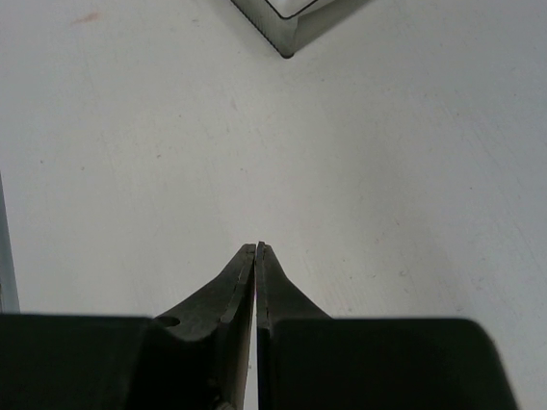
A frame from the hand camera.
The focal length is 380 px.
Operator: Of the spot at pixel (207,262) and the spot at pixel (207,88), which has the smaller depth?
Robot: the spot at pixel (207,262)
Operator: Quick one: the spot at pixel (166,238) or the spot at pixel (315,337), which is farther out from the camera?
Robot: the spot at pixel (166,238)
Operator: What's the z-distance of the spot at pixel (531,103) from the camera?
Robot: 325 mm
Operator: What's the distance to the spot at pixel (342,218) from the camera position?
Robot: 298 mm
